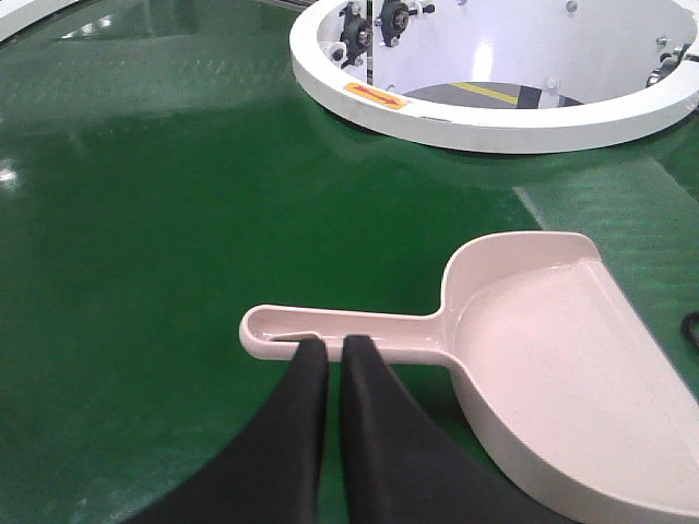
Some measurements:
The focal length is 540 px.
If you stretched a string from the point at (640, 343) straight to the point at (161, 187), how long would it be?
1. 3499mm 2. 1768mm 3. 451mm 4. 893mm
3
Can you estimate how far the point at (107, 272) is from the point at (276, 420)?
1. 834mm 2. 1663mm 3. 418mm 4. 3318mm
3
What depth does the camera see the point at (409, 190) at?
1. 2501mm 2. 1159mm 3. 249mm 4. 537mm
4
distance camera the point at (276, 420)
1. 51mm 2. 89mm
2
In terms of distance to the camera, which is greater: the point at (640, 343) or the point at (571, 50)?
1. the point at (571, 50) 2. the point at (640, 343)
1
